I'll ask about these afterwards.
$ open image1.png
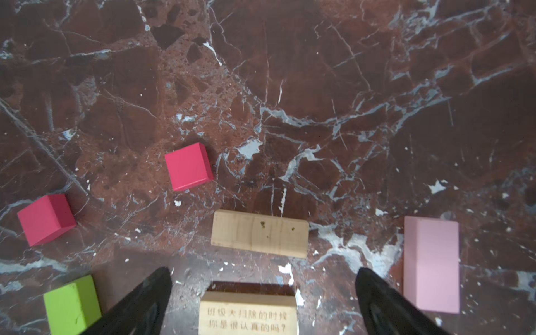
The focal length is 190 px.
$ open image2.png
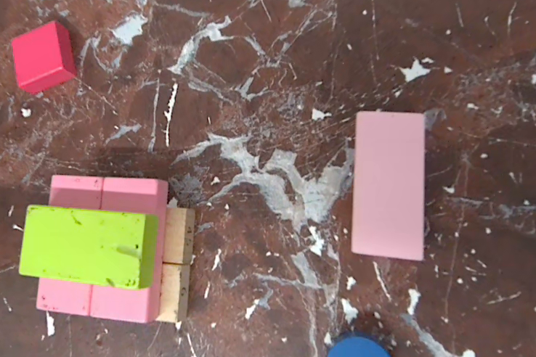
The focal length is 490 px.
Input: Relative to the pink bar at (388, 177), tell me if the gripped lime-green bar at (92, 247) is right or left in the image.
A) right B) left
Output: B)
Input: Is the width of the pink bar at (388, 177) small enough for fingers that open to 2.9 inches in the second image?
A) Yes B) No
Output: A)
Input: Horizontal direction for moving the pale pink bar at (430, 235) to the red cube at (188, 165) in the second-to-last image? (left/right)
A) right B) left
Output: B)
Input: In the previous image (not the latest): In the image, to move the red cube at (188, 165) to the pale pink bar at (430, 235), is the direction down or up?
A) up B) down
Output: B)
